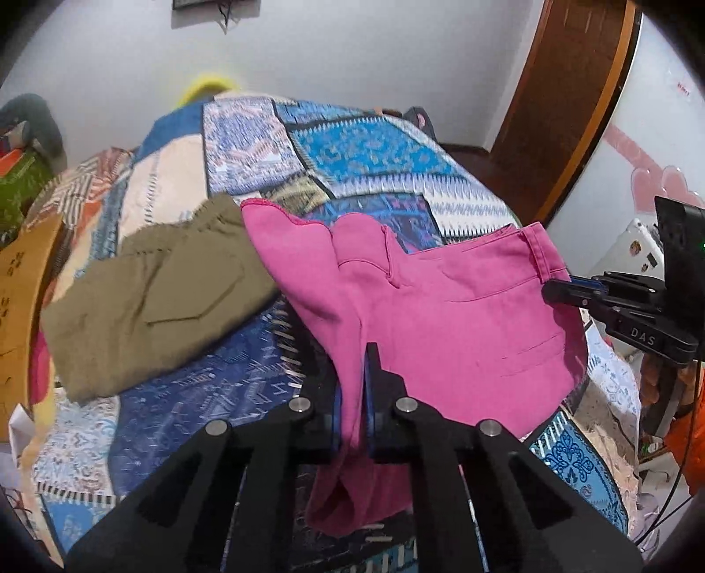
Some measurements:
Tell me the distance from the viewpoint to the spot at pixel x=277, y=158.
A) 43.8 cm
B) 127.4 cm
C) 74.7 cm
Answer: A
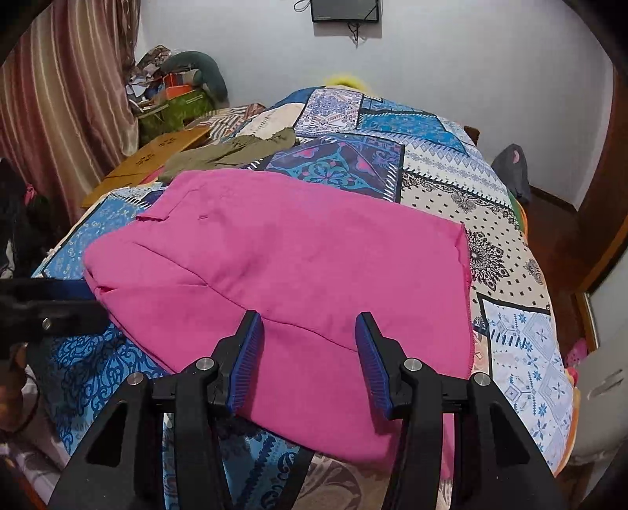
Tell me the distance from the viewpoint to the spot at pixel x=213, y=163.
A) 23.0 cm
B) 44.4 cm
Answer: B
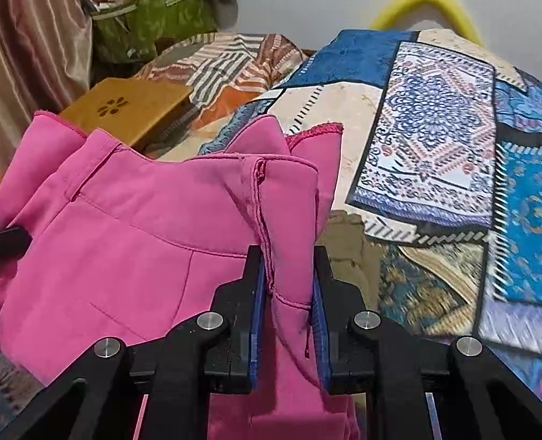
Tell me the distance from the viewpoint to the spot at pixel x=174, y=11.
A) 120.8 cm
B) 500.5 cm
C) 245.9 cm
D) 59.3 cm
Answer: A
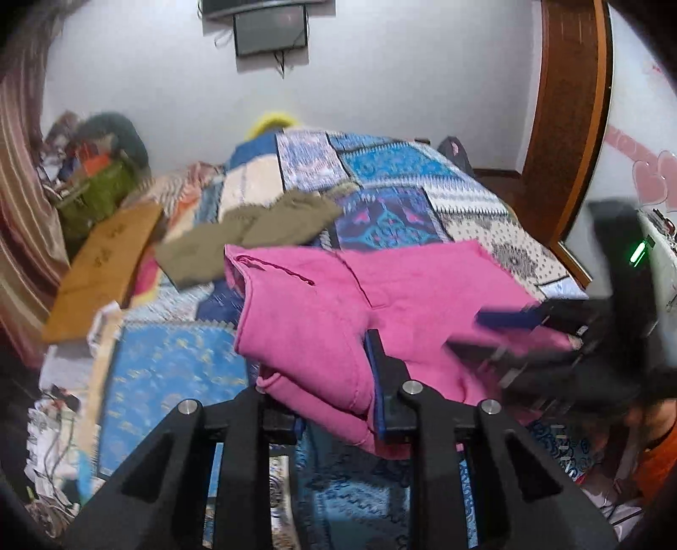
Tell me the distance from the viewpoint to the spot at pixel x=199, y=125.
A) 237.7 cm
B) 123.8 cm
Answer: B
